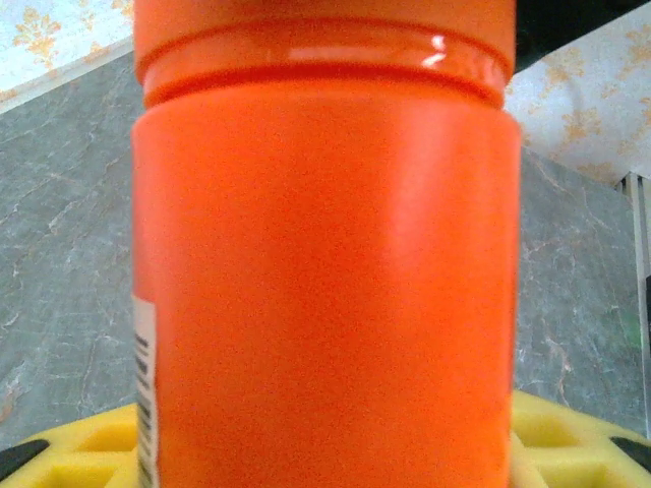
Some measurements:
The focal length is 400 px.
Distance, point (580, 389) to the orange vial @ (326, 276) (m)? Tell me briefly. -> My estimate is 0.414 metres.
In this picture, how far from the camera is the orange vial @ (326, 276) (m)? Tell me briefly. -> It's about 0.047 metres away.
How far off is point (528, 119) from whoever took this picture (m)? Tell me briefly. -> Estimated at 0.626 metres.
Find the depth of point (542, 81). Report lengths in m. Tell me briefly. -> That's 0.582 metres.
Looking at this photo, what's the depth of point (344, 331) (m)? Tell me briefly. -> Its depth is about 0.048 metres.
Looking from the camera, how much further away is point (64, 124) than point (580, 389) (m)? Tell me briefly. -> Point (64, 124) sits 0.070 metres further back.
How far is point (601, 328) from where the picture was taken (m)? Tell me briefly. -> The depth is 0.410 metres.
